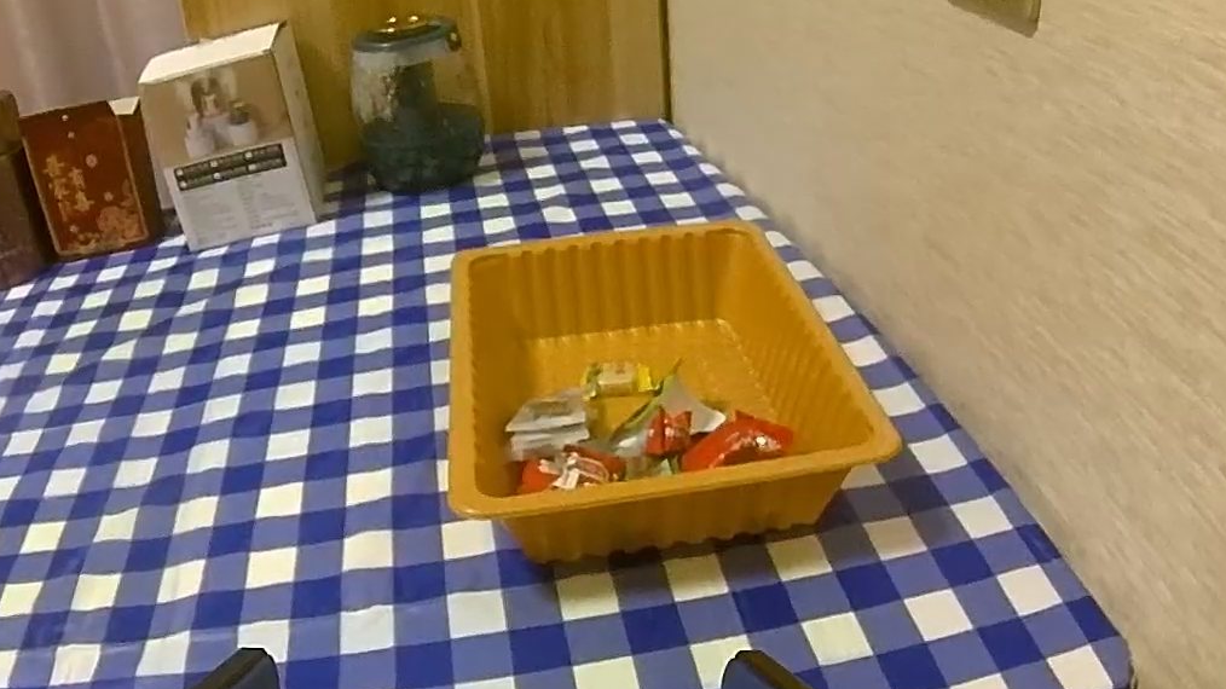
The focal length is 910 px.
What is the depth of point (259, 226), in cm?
83.9
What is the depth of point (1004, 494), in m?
0.450
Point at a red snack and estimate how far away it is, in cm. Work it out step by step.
Location: (741, 433)
Opposite edges: (692, 445), (788, 428)
Span in the image = sqrt((788 - 692)**2 + (445 - 428)**2) = 97 px
Actual span ~ 5.4 cm
Depth = focal length * actual span / span in the image = 910 * 5.4 / 97 = 50.7 cm
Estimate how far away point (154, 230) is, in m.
0.874
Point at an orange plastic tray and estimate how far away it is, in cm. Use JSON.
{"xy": [707, 302], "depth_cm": 62.1}
